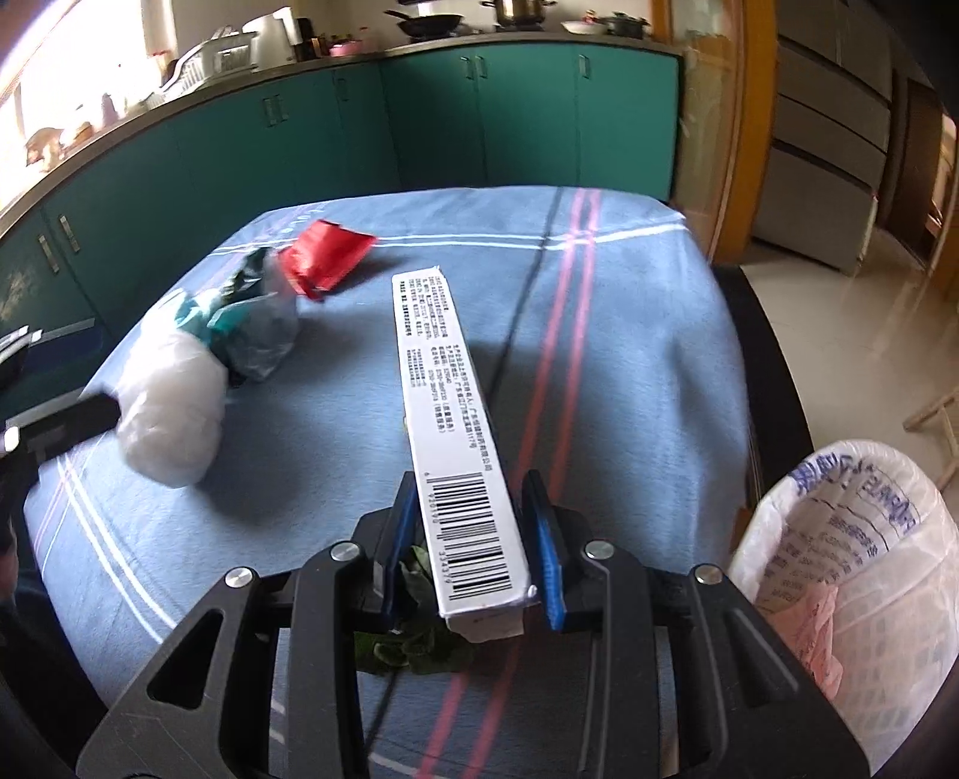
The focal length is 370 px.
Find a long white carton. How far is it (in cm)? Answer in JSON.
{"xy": [447, 408], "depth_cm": 11.0}
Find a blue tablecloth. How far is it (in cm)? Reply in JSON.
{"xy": [630, 360], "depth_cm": 17.1}
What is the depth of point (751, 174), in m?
0.772
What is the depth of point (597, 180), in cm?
140.3
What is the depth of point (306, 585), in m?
0.064
